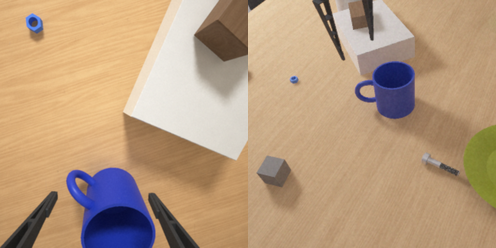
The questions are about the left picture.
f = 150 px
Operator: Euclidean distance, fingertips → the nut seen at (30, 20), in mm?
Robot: 205
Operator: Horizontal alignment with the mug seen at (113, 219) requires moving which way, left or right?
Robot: right
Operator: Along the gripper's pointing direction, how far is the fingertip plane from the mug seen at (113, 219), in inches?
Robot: 3.8
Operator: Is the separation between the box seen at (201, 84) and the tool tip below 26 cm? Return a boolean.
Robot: true
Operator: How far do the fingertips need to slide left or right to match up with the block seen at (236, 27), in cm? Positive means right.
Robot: 10.3
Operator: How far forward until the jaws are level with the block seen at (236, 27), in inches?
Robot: 1.0
